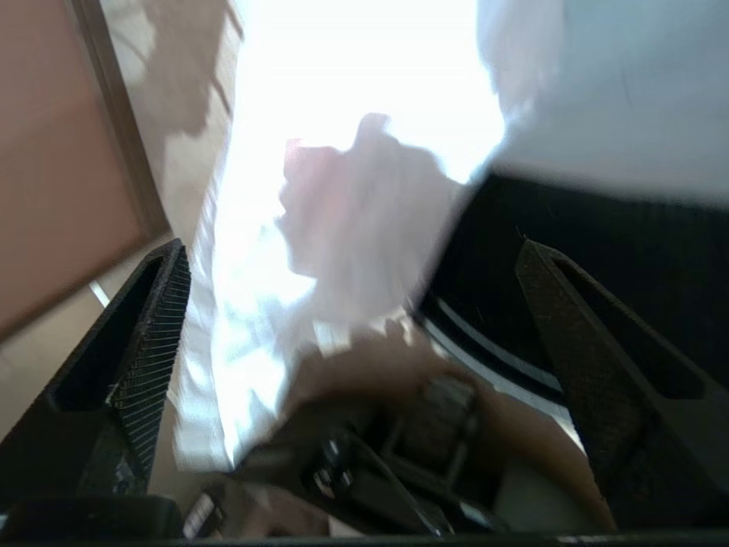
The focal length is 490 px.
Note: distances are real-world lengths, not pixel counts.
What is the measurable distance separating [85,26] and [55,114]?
0.370ft

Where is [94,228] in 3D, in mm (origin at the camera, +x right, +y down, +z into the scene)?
(-380, -63, 661)

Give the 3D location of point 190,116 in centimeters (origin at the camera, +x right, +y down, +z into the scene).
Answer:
(-22.6, -20.3, 62.2)

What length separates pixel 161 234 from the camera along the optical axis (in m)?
0.769

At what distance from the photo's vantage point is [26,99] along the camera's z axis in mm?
537

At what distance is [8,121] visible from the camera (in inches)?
20.72

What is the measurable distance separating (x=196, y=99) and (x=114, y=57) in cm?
13.3

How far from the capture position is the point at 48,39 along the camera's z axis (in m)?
0.541

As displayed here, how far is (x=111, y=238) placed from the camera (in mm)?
689

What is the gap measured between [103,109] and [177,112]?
0.323 feet

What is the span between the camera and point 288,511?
1.723 feet

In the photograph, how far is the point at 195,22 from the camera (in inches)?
21.39

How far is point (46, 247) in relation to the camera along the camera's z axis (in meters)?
0.606

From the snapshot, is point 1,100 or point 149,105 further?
point 149,105

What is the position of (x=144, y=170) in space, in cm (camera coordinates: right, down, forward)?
(-32.7, -15.2, 70.6)

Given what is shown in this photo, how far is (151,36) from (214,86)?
0.105m

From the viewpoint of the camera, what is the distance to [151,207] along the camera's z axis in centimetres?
73.6

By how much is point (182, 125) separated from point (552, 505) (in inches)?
25.72

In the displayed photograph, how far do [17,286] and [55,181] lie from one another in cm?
14.0
